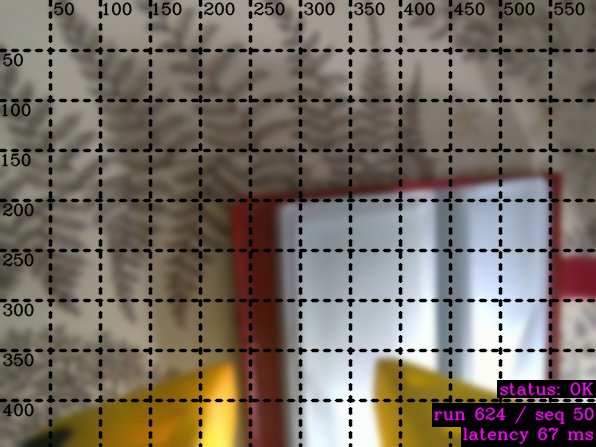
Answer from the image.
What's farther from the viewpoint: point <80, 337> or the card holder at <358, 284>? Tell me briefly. The farther one is the card holder at <358, 284>.
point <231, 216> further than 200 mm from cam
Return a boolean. False
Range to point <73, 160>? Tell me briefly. Maybe 92 mm.
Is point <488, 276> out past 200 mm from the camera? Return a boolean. False
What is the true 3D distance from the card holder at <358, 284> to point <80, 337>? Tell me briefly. Roughly 74 mm in a straight line.
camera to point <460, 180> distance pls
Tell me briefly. 150 mm.
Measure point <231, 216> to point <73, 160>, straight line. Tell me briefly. About 39 mm apart.
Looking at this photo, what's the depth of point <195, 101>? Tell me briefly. Maybe 105 mm.
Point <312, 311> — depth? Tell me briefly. It's about 113 mm away.
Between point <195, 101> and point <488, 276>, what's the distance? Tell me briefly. Around 123 mm, point to point.
